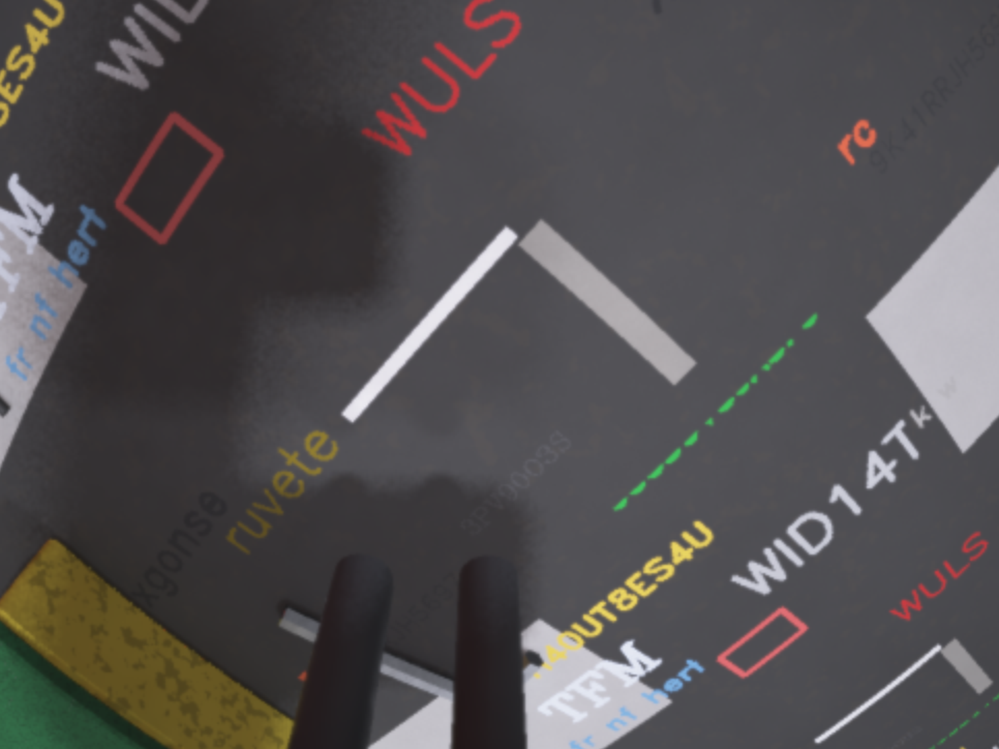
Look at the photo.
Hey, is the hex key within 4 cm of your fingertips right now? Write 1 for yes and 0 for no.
0
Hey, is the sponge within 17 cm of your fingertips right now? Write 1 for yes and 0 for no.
1
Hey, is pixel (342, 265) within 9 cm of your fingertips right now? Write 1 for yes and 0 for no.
1
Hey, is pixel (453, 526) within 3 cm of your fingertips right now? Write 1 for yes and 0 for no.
0
